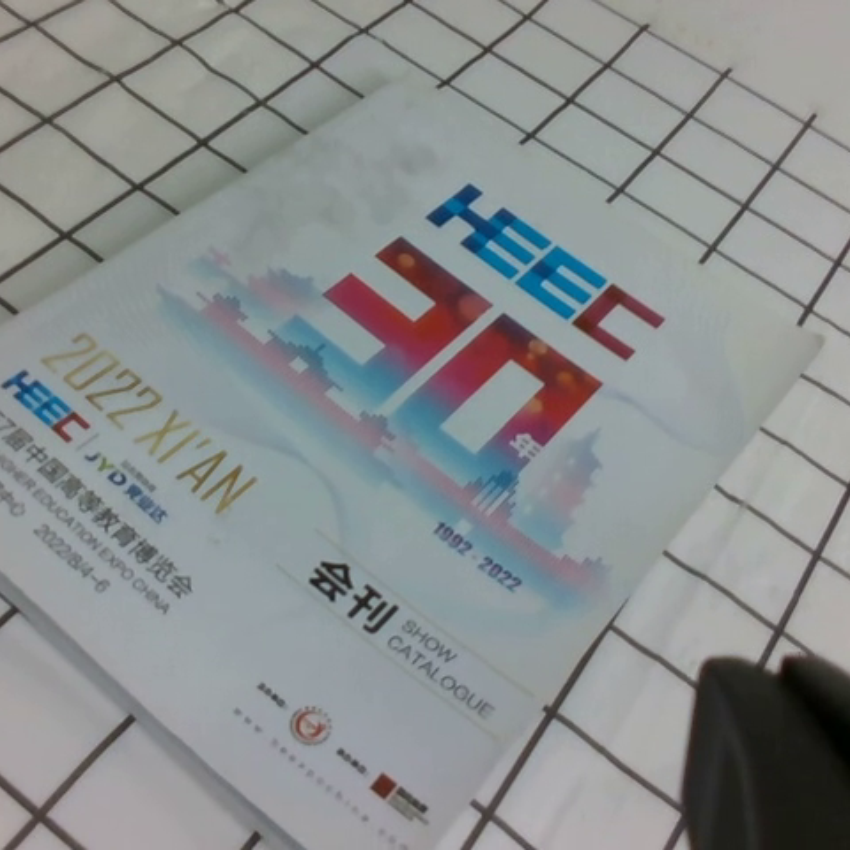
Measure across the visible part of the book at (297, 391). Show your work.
Physical span ≈ 21.0 cm
Opposite edges: (122, 251), (599, 633)
Apparent span = sqrt((599 - 122)^2 + (633 - 251)^2) = 611 px
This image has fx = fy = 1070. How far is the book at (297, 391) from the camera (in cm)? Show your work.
Distance = focal length * physical span / apparent span = 1070 * 21.0 / 611 = 36.8 cm
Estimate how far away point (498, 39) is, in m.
0.532
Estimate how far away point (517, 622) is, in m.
0.331
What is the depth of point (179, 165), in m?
0.436
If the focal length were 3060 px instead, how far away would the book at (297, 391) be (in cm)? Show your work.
Distance = focal length * physical span / apparent span = 3060 * 21.0 / 611 = 105.2 cm
